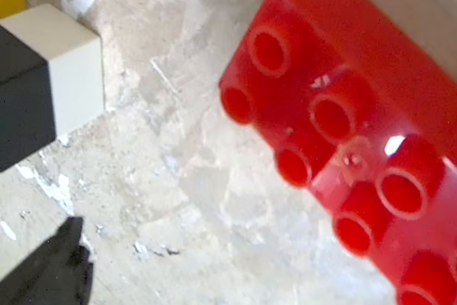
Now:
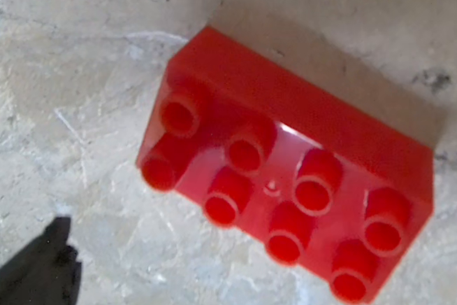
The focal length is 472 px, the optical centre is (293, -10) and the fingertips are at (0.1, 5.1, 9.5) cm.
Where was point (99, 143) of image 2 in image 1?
[187, 91]
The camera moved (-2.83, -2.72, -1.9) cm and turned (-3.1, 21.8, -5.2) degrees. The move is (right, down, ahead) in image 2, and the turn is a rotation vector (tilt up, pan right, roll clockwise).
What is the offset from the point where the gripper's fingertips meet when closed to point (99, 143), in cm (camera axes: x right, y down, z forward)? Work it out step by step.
Match in image 1: (187, 91)
Lens distortion: small
Corrected for the turn = (187, 91) rotated by (3.1, -21.8, 5.2) degrees = (-38, 60)
Parallax in x = -38 − 99 = -137 px
Pixels from centre = -38 − 293 = -331 px
Depth = (focal length × move right − pixels from centre × move ahead) / parallax = (472 × (-2.83) − (-331) × (-1.9)) / (-137) = (-1335.76 − 628.9) / (-137) = -1964.66 / (-137) = 14.3 cm
Right of the camera ≈ -5.9 cm
Down from the camera ≈ 4.4 cm
From the fingertips = (right, down, depth) − fingertips = (-5.9, 4.4, 14.3) − (0.1, 5.1, 9.5) = (-6.0, -0.7, 4.8) cm
Between the fingers? no
